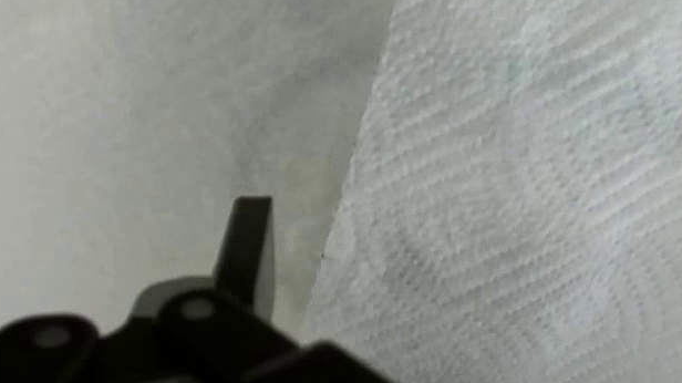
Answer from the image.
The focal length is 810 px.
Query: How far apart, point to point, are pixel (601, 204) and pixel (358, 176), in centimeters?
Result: 7.4 centimeters
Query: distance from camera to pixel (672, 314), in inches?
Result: Close to 10.4 inches.
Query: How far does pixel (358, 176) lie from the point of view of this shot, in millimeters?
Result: I'd estimate 245 millimeters.
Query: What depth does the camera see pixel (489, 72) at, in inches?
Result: The depth is 8.9 inches.
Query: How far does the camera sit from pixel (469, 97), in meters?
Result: 0.231 meters from the camera.
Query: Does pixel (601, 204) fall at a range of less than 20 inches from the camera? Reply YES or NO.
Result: YES.
